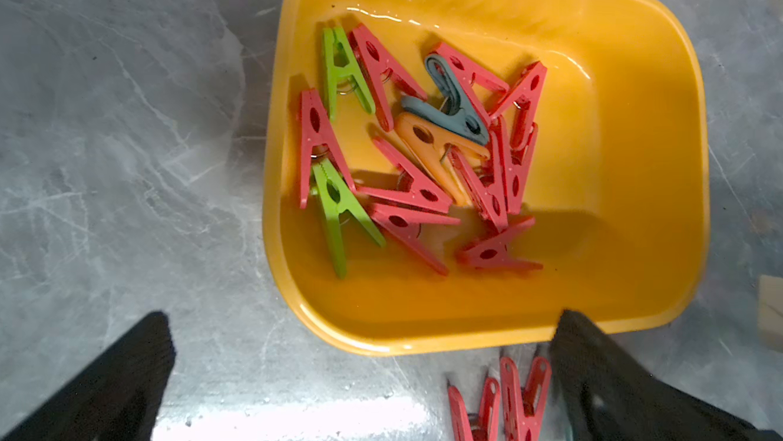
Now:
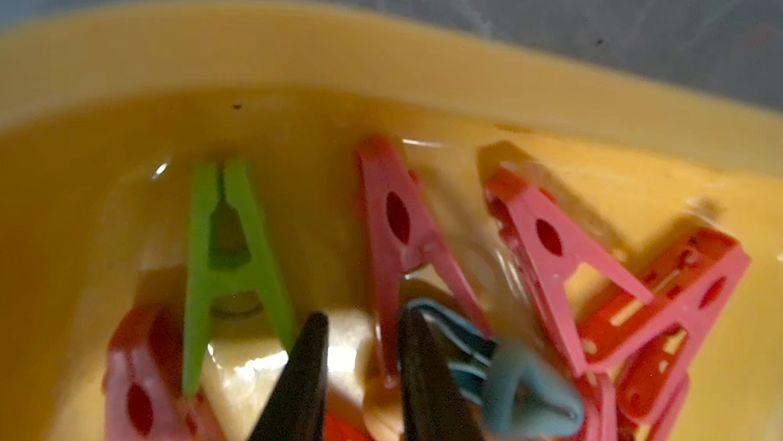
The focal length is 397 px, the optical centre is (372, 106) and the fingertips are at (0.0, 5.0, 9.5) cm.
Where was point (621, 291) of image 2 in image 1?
[498, 91]
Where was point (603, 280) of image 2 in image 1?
[490, 89]
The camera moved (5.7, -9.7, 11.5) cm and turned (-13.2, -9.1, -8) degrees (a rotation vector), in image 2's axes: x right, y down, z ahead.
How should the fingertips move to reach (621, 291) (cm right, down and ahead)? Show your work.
In image 1: (498, 91)
Lens distortion: small
Without the rotation = (498, 91) rotated by (13.2, 9.1, 8) degrees = (585, 17)
Shift in y = 17 − 291 = -274 px
Pixels from centre = 17 − 106 = -89 px
Depth = (focal length × move down − pixels from centre × move ahead) ÷ shift = (397 × (-9.7) − (-89) × 11.5) ÷ (-274) = (-3850.9 − (-1023.5)) ÷ (-274) = -2827.4 ÷ (-274) = 10.3 cm
Right of the camera ≈ 6.5 cm
Down from the camera ≈ 4.5 cm
From the fingertips = (right, down, depth) − fingertips = (6.5, 4.5, 10.3) − (0.0, 5.0, 9.5) = (6.5, -0.5, 0.8) cm
Between the fingers? no
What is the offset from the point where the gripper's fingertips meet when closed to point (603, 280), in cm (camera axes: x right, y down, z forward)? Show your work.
In image 1: (490, 89)
Lens distortion: small
Without the rotation = (490, 89) rotated by (13.2, 9.1, 8) degrees = (576, 14)
Shift in y = 14 − 280 = -266 px
Pixels from centre = 14 − 106 = -92 px
Depth = (focal length × move down − pixels from centre × move ahead) ÷ shift = (397 × (-9.7) − (-92) × 11.5) ÷ (-266) = (-3850.9 − (-1058)) ÷ (-266) = -2792.9 ÷ (-266) = 10.5 cm
Right of the camera ≈ 6.2 cm
Down from the camera ≈ 4.3 cm
From the fingertips = (right, down, depth) − fingertips = (6.2, 4.3, 10.5) − (0.0, 5.0, 9.5) = (6.2, -0.7, 1.0) cm
Between the fingers? no
